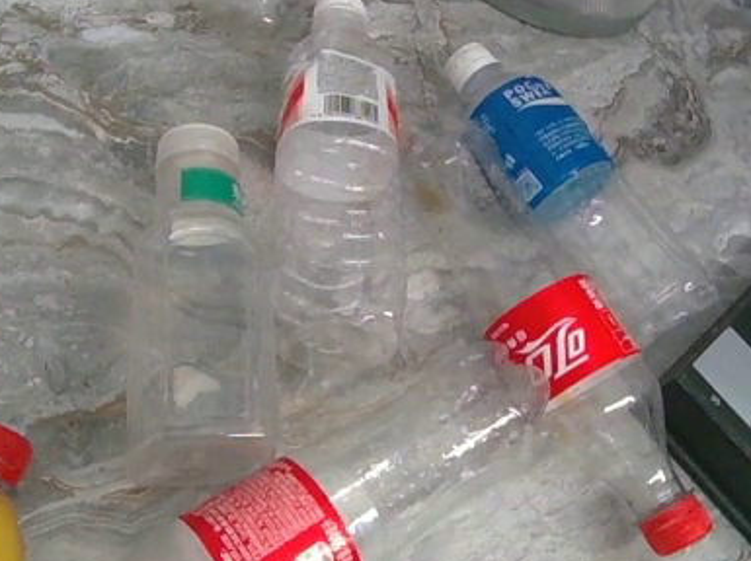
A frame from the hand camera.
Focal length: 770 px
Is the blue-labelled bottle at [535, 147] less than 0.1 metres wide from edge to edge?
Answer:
yes
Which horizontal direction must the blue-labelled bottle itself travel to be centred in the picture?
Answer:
left
